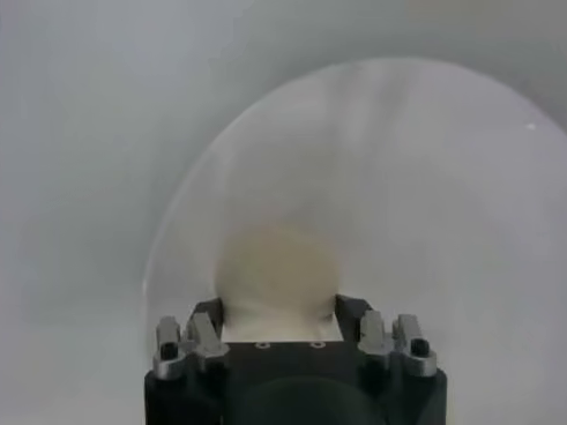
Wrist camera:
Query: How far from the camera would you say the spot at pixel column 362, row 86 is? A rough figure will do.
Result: 22 cm
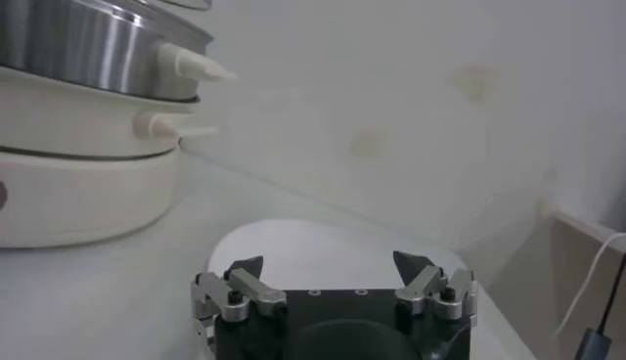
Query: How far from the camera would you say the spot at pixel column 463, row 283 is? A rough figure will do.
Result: 17 cm
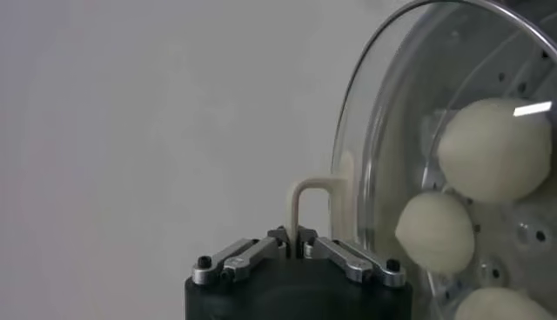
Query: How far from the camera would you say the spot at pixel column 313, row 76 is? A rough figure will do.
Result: 48 cm
